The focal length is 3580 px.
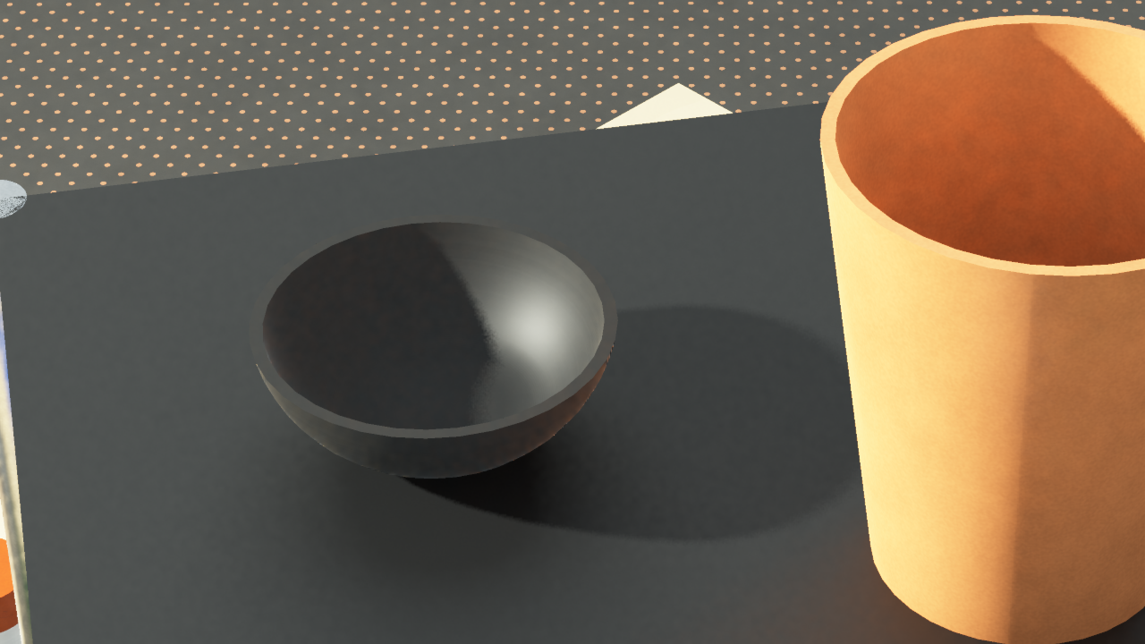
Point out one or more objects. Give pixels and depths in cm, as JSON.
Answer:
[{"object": "cup", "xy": [996, 347], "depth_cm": 68.8}]

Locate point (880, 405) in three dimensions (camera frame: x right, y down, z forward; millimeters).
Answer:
(62, 17, 723)

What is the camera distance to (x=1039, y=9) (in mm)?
2836

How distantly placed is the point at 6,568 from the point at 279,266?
8.98 inches

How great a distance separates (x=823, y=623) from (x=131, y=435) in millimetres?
166

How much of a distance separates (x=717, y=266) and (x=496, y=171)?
0.221ft

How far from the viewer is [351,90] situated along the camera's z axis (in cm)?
276.0

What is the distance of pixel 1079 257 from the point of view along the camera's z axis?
2.514ft

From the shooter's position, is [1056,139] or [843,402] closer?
[1056,139]

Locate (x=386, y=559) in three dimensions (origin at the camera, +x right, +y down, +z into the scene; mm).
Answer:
(-40, 51, 772)

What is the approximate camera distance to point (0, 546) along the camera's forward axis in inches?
41.52

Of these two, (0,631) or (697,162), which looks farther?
(0,631)

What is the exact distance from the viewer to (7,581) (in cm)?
104.2

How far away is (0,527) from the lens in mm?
1281

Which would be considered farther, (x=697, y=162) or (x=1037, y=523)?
(x=697, y=162)

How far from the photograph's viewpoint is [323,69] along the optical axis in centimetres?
278.5

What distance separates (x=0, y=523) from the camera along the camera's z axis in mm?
1283

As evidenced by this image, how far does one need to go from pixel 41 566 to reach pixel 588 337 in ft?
0.431
